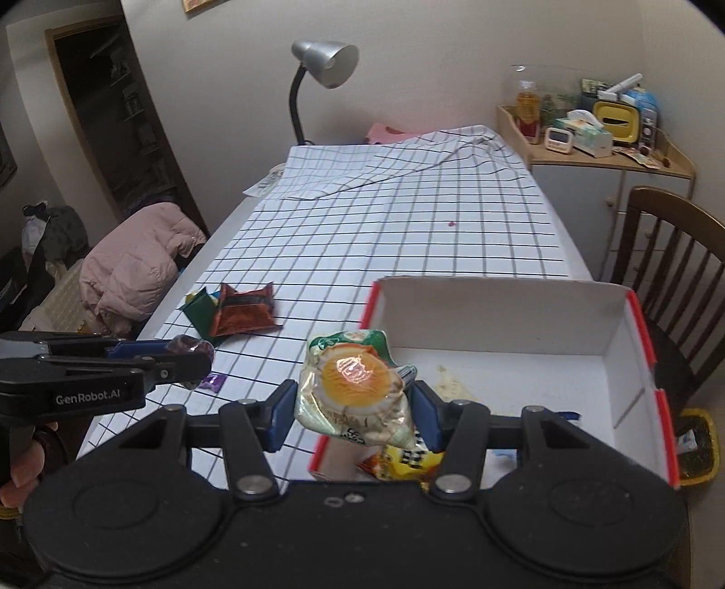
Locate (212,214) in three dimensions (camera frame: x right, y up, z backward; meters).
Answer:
(-0.651, 0.432, -1.387)

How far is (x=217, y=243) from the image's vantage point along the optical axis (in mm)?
756

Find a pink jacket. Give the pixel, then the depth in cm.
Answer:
(136, 267), 98.0 cm

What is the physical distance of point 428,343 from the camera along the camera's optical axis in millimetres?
399

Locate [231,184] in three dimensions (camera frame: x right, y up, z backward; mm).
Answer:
(-520, 520, -1270)

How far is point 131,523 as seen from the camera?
38mm

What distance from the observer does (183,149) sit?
117.1 cm

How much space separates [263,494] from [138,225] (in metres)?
1.332

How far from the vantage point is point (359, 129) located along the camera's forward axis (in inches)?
41.36

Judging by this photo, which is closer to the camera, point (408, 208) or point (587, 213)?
point (408, 208)

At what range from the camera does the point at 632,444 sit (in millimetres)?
213

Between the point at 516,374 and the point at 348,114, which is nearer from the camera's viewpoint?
the point at 516,374

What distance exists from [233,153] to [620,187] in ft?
4.393

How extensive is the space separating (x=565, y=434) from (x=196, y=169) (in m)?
1.514

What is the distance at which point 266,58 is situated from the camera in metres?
0.888

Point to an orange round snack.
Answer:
(354, 385)

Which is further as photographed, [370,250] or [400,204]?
[400,204]

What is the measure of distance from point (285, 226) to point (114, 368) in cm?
63.6

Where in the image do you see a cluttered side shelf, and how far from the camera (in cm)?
(598, 136), 63.4 cm

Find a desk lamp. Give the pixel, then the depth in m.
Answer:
(317, 77), 0.706 m

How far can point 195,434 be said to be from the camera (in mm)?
85
